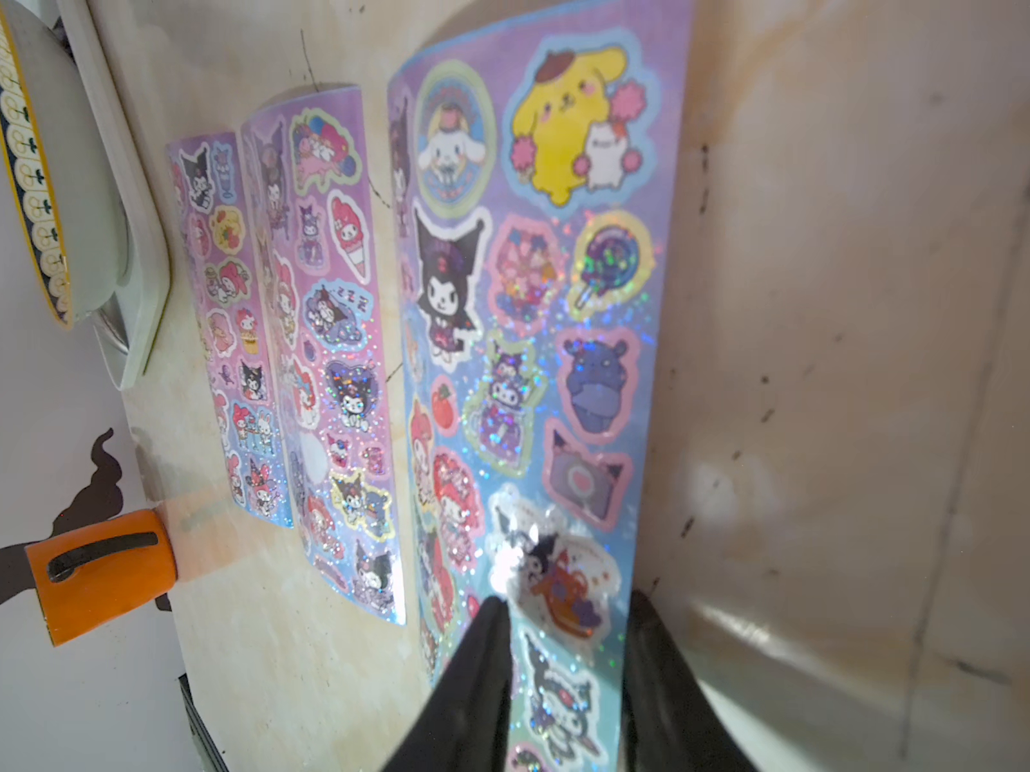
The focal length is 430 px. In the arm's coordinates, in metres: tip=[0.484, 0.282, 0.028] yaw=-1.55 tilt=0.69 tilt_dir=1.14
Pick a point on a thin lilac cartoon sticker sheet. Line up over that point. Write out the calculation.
Thin lilac cartoon sticker sheet: at (212, 215)
Spot straight below the gripper: (567, 617)
Offset right in the image ≈ -0.199 m
Offset up in the image ≈ 0.095 m
Image right, in the arm's axes = (cos(yaw), sin(yaw)) = (cos(-1.55), sin(-1.55)) = (0.021, -1.000)
Image up, in the arm's axes = (-sin(yaw), cos(yaw)) = (1.000, 0.021)
Move = offset right * image right + offset up * image up = -0.199 * (0.021, -1.000) + 0.095 * (1.000, 0.021) = (0.091, 0.201) m
Goal = tip + move = (0.484, 0.282) + (0.091, 0.201) = (0.575, 0.483) m
Length of the move = sqrt(0.091^2 + 0.201^2) = 0.221 m
Lined up to begin with (within 0.02 m)? 0.221 >= 0.02, so no
